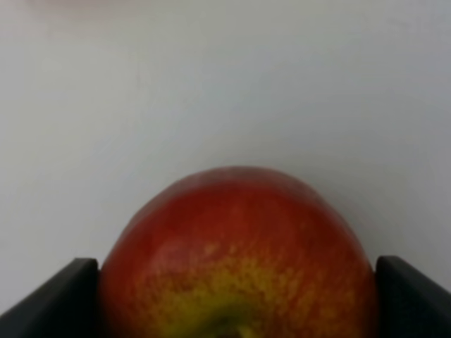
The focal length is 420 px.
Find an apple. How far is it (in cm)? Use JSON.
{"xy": [235, 260], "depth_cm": 9.7}
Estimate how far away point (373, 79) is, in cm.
15.9
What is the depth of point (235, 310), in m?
0.099
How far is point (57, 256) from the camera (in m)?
0.173
